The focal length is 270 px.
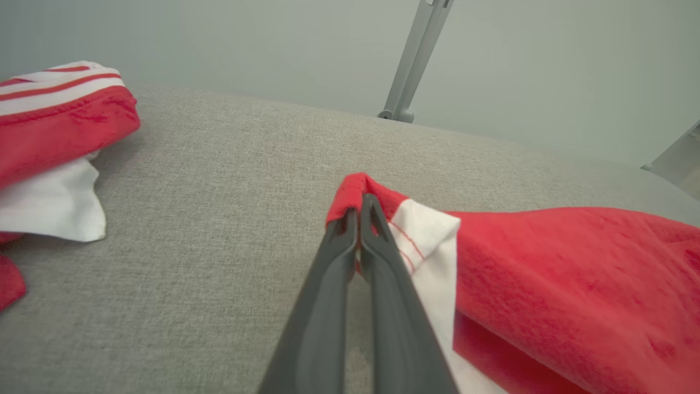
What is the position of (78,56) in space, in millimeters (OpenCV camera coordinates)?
(-517, -252, 477)

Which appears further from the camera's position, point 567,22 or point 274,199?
point 567,22

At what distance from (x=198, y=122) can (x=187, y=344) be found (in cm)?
18.0

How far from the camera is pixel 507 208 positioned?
23.6 centimetres

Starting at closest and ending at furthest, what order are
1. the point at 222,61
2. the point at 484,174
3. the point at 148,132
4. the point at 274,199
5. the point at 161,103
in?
the point at 274,199, the point at 148,132, the point at 161,103, the point at 484,174, the point at 222,61

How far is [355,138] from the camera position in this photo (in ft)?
0.88

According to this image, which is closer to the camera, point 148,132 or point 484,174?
point 148,132

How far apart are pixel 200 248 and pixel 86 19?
0.59 metres

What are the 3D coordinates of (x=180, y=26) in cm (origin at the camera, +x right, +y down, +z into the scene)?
(-31.0, -29.5, 47.2)

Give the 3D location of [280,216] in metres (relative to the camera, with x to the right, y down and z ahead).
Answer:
(-0.045, 0.018, 0.171)

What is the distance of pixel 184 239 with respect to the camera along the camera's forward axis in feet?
0.47

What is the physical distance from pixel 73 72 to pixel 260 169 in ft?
0.44

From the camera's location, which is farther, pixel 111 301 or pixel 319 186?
pixel 319 186

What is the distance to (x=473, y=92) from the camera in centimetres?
64.9

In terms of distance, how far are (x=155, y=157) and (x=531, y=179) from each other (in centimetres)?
35.5

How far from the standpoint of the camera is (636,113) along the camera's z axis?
738 mm

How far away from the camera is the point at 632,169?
43.0 cm

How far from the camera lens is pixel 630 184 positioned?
368 mm

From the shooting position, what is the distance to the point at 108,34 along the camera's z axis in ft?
1.52

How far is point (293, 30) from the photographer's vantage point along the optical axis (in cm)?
50.2

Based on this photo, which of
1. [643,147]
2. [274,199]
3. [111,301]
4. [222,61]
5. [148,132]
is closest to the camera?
[111,301]

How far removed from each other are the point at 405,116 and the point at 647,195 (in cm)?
46.1

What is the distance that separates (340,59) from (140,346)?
21.96 inches
